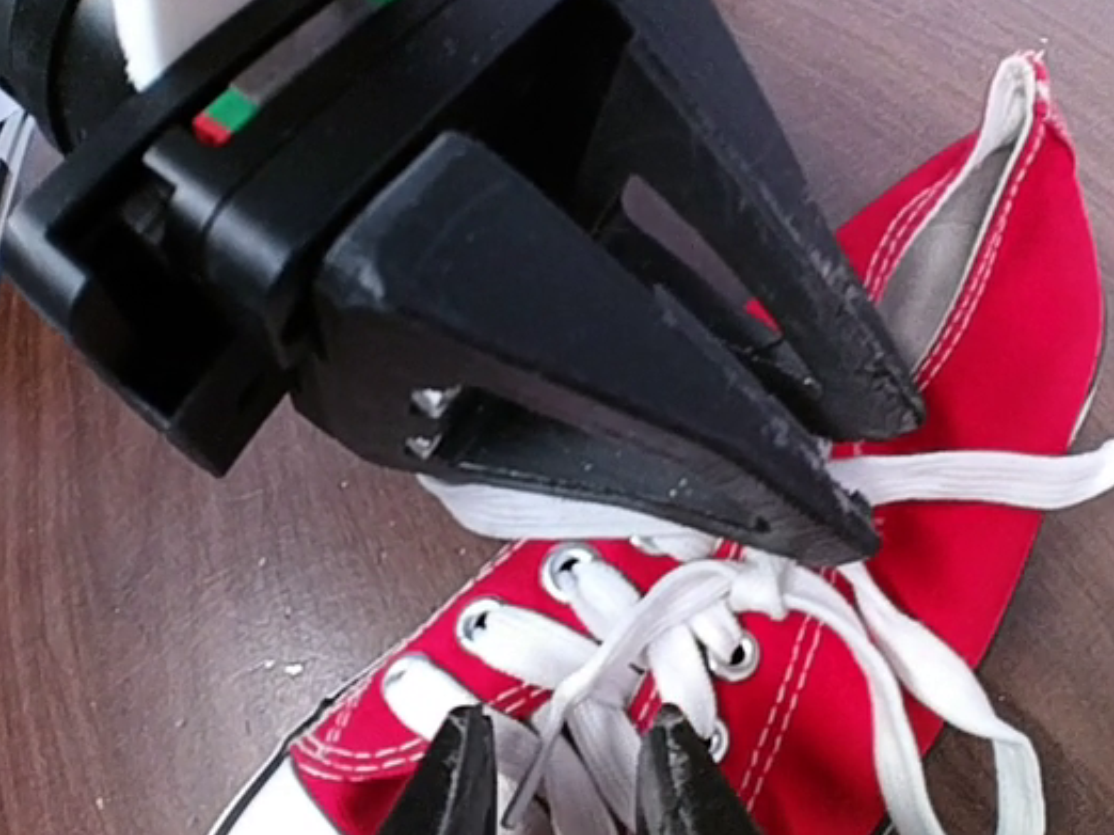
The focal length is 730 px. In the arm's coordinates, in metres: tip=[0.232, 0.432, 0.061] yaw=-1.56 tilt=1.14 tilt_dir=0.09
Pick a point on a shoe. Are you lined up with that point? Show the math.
Shoe: at (790, 663)
Where the gripper would land if it went straight down: (568, 739)
Gap right in the image ≈ 0.035 m
Gap up in the image ≈ 0.013 m
Image right, in the arm's axes = (cos(yaw), sin(yaw)) = (cos(-1.56), sin(-1.56)) = (0.011, -1.000)
Image up, in the arm's axes = (-sin(yaw), cos(yaw)) = (1.000, 0.011)
Move = gap right * image right + gap up * image up = 0.035 * (0.011, -1.000) + 0.013 * (1.000, 0.011) = (0.013, -0.035) m
Target = tip + move = (0.232, 0.432) + (0.013, -0.035) = (0.245, 0.397) m
Length of the move = sqrt(0.013^2 + (-0.035)^2) = 0.037 m
Lined up (within 0.02 m)? 0.037 >= 0.02, so no
